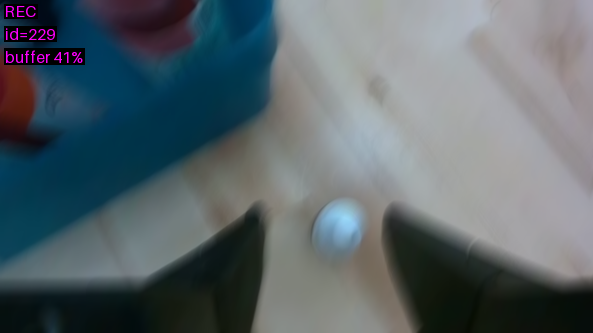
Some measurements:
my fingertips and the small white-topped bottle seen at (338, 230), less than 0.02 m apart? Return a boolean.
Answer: true
